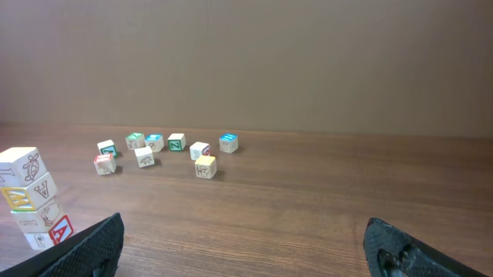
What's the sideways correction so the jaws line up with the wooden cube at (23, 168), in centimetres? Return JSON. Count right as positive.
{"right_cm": -22.2}

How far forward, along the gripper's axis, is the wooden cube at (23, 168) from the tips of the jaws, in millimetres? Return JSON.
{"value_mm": 139}

